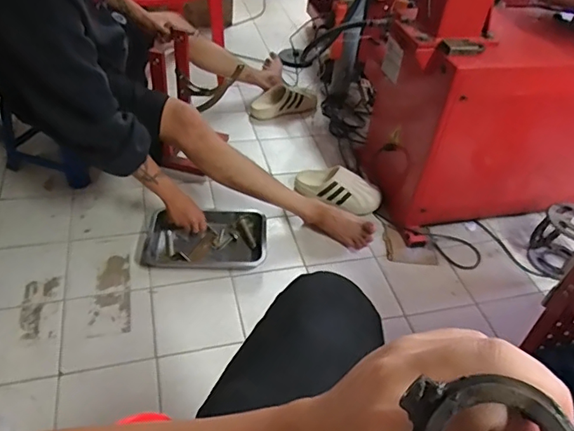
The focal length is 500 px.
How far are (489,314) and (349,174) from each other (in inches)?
20.29

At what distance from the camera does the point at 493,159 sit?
5.067ft

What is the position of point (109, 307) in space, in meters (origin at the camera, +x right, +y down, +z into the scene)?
(-0.410, 0.212, 1.148)

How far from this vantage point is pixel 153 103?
129.1 centimetres

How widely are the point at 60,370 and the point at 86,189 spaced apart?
576 millimetres

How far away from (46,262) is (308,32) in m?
1.190

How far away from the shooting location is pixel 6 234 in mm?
1277

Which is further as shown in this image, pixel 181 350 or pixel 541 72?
pixel 541 72

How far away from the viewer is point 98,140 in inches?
45.77

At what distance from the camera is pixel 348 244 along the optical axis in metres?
1.325

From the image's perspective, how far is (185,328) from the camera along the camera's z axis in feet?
3.686

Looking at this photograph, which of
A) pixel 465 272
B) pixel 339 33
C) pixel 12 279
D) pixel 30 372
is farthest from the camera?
pixel 339 33

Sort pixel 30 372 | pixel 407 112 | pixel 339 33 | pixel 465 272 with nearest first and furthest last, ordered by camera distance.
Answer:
pixel 30 372
pixel 465 272
pixel 407 112
pixel 339 33

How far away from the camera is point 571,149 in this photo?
1390 millimetres

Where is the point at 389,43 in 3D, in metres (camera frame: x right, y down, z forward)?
(0.266, -0.445, 1.286)

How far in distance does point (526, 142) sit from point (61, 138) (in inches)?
52.42

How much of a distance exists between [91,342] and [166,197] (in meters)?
0.381

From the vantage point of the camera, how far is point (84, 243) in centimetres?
127.7

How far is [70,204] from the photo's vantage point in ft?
4.537

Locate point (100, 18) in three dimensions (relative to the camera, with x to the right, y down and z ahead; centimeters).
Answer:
(-45.0, -47.5, 119.6)

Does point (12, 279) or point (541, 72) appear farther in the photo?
point (541, 72)

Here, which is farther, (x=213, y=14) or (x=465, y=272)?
(x=213, y=14)

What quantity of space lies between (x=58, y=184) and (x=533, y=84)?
53.85 inches
